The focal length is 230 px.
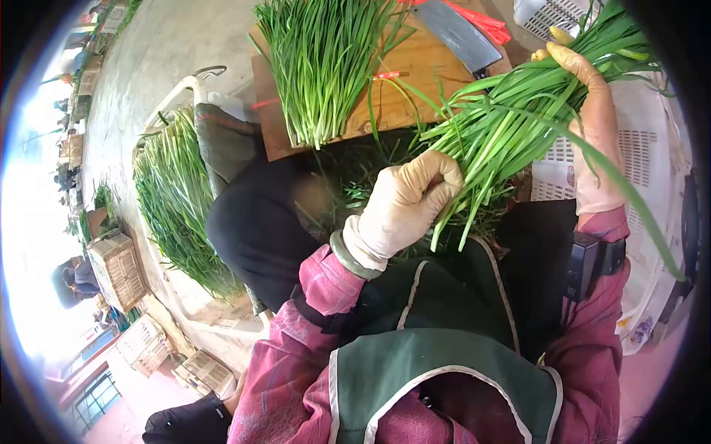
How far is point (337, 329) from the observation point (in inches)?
10.22

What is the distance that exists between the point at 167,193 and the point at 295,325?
1.703 feet

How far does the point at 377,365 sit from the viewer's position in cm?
17.1

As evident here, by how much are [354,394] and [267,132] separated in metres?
0.53

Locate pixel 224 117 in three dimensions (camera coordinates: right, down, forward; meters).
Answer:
(-0.295, -0.252, 0.413)

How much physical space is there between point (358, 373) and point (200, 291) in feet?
2.61

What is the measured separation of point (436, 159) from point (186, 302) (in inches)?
36.33

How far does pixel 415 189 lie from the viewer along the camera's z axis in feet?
0.63

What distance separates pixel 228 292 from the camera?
69.6 centimetres

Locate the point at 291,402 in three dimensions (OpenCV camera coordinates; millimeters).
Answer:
(-63, 176, 171)

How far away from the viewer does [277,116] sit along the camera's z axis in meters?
0.47

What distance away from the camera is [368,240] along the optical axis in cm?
22.4

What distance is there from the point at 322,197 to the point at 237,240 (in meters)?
0.33

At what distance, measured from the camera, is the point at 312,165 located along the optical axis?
0.57 m

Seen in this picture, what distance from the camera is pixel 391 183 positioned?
0.656 feet

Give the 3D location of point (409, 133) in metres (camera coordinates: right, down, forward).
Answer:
(0.128, -0.221, 0.489)

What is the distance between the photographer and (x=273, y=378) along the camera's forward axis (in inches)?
7.96

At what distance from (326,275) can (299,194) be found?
37.2cm
